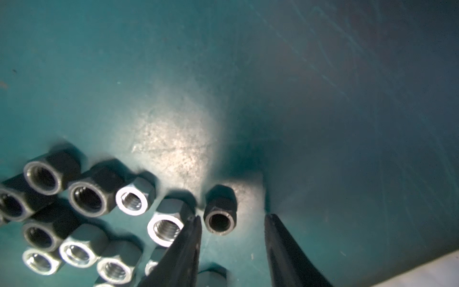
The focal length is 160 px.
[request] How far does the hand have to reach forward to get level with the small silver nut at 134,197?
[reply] 1.2 cm
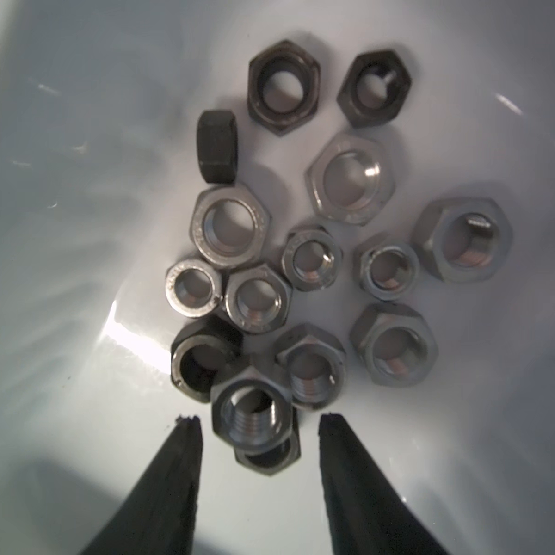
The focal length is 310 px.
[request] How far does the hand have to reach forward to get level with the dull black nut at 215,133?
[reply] 3.2 cm
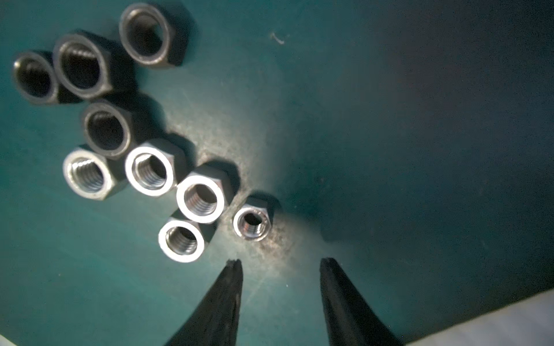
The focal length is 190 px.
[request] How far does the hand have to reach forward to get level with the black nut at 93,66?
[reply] 3.3 cm
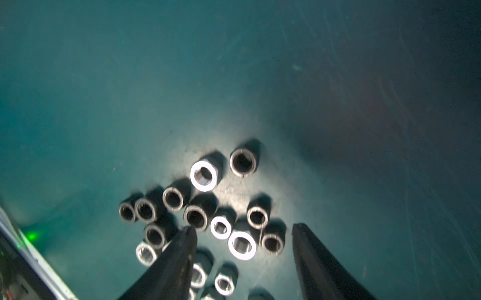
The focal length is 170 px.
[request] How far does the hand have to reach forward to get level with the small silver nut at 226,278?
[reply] 2.5 cm
